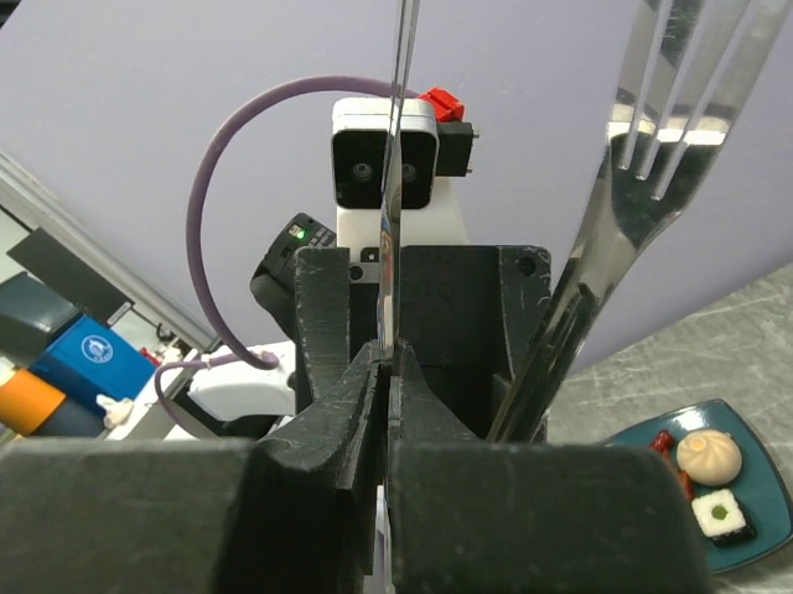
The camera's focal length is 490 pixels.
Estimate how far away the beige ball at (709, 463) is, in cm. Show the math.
Physical span ≈ 5.6 cm
Endpoints: (709, 430), (709, 485)
Span in pixels = 485 - 430 = 55 px
Distance from the camera = focal length × physical span / span in pixels = 490 × 5.6 / 55 = 49.9 cm
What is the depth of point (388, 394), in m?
0.104
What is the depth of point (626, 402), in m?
0.667
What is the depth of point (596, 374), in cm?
74.1
